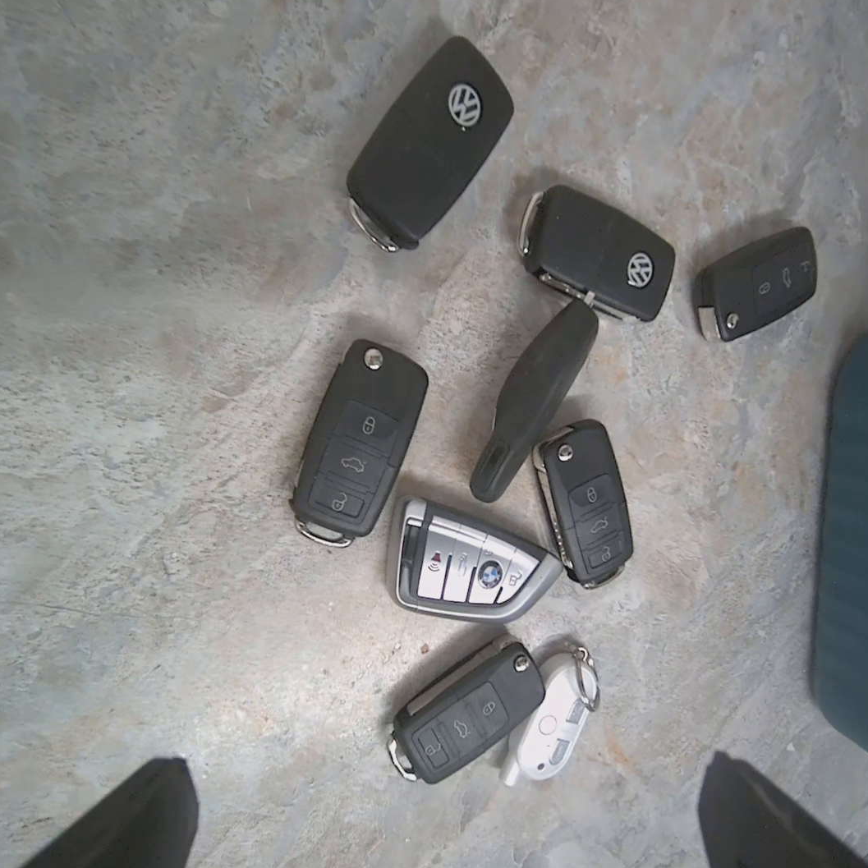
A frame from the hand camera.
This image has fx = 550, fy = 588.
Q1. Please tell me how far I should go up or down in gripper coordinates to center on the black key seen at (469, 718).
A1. 9.6 centimetres down

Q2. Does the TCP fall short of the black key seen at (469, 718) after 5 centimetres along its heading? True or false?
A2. true

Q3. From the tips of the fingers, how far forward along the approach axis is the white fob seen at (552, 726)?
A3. 10.5 centimetres

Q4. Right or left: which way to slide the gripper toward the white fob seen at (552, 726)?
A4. right

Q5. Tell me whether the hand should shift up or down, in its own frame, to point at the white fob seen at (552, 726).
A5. down

